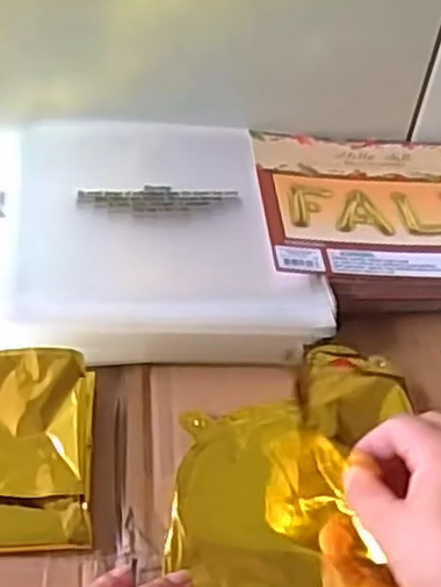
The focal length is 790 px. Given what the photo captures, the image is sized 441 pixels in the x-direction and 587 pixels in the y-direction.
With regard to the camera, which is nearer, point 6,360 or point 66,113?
point 6,360

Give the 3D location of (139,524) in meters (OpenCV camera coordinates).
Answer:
(-0.045, 0.128, 0.425)

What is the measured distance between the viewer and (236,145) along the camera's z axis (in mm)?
635

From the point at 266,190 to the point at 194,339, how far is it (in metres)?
0.14

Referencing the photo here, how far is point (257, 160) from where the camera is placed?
2.041ft

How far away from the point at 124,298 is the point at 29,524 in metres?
0.16

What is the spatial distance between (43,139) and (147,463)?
11.32 inches

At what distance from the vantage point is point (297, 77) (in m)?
0.64

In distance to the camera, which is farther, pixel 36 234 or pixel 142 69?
pixel 142 69

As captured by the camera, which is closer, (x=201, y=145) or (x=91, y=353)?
(x=91, y=353)

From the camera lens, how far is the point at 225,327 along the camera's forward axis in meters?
0.51

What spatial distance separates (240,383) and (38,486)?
0.15 meters

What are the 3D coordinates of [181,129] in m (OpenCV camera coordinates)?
(-0.031, -0.130, 0.649)

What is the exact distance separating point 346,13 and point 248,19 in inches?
2.86

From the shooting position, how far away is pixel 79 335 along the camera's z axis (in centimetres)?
48.6

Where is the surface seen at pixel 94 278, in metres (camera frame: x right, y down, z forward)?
(-0.082, -0.009, 0.519)

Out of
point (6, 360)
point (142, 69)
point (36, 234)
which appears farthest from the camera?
point (142, 69)

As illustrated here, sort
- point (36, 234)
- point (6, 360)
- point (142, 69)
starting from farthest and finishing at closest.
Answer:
point (142, 69)
point (36, 234)
point (6, 360)

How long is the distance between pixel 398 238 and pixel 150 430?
0.761 feet

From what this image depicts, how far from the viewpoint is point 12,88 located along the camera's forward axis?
1.973 feet

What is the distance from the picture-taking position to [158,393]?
495mm

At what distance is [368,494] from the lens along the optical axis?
0.39 metres

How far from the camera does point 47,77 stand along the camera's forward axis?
1.966 ft
